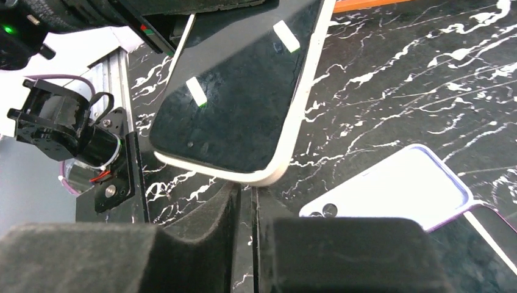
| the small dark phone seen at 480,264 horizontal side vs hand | right |
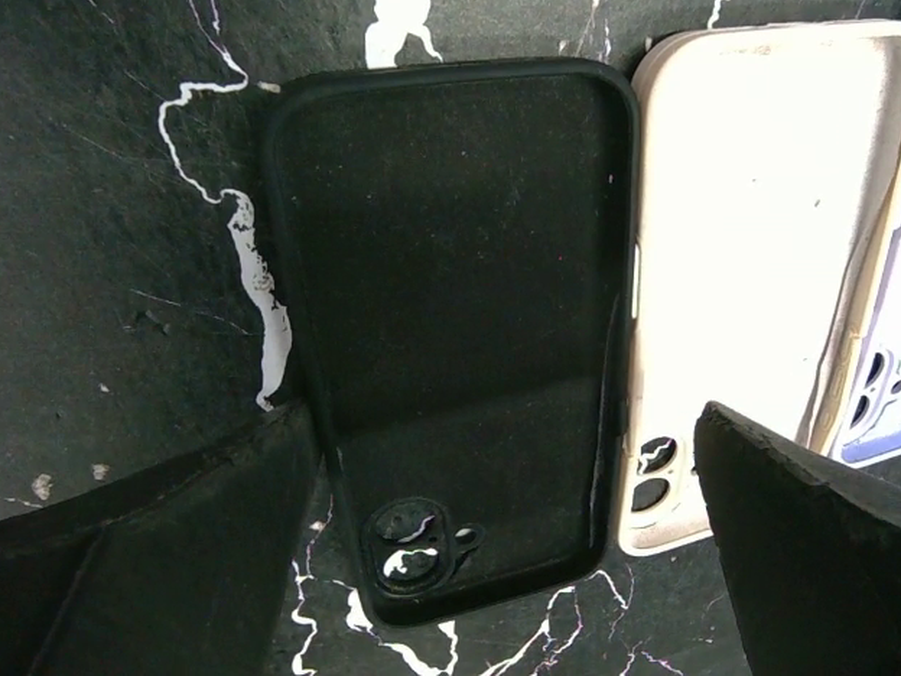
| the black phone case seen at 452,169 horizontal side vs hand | left |
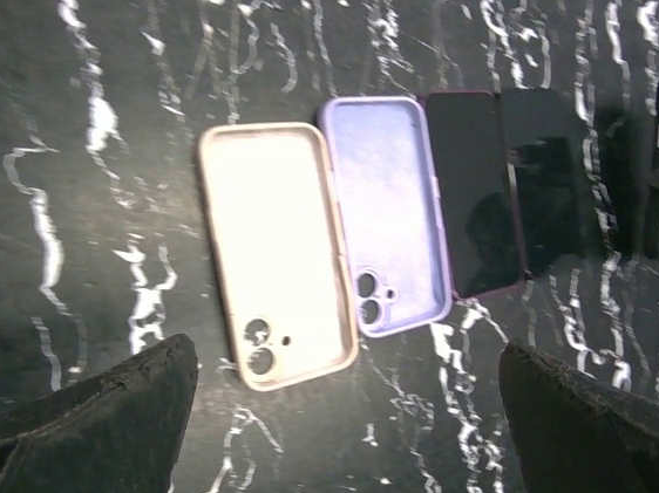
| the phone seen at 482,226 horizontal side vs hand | right |
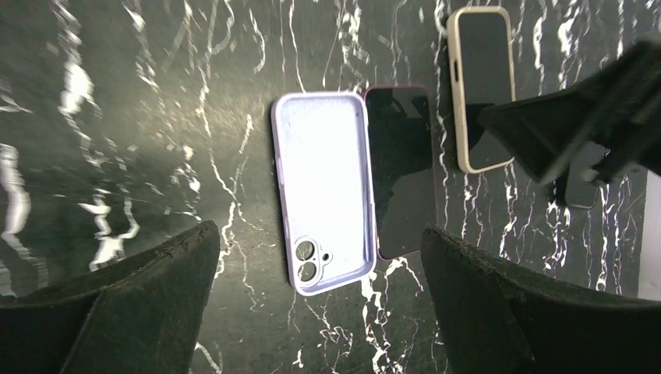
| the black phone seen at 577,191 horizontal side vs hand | right |
